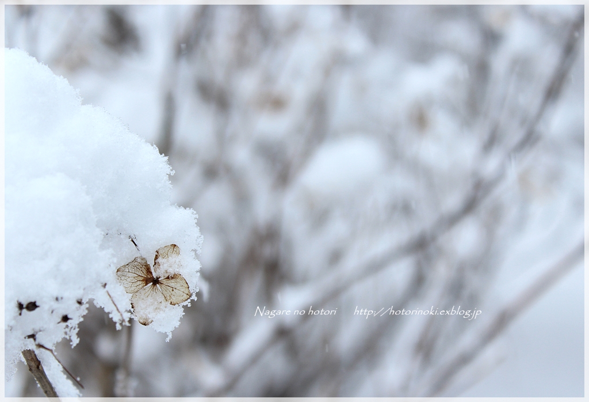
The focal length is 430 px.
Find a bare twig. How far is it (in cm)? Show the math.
Pixel: (433, 231)
Edges: (212, 393), (583, 22)
Apparent size = √((583 - 212)² + (393 - 22)²) = 525 px
True size ≈ 37.5 cm
Distance = focal length · true size / apparent size = 430 · 37.5 / 525 = 30.7 cm
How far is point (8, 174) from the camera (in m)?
0.104
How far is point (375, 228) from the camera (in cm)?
41.8
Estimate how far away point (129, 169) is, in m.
0.112
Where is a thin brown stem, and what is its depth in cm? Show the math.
Pixel: (505, 318)
Edges: (426, 394), (583, 245)
Apparent size = √((583 - 426)² + (394 - 245)²) = 216 px
True size ≈ 14.4 cm
Distance = focal length · true size / apparent size = 430 · 14.4 / 216 = 28.7 cm
